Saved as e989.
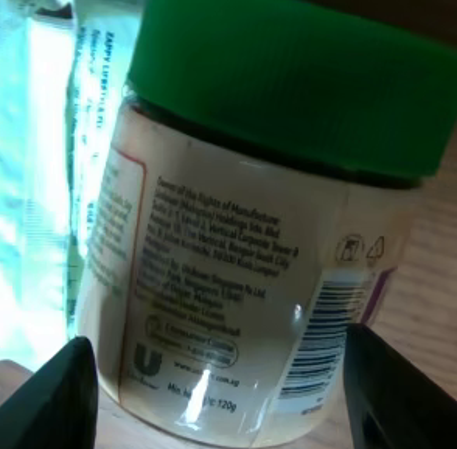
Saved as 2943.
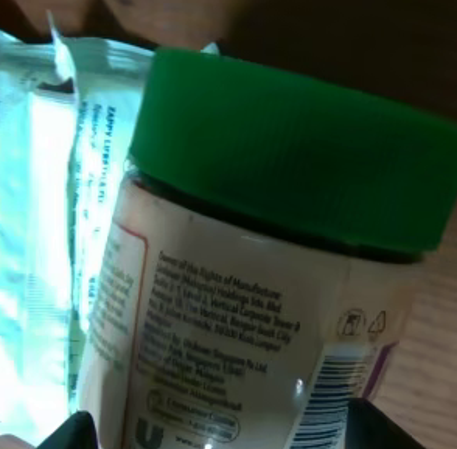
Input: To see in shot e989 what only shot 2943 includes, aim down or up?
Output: up
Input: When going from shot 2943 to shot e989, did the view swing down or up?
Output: down
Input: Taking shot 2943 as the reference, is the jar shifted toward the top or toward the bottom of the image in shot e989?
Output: toward the top
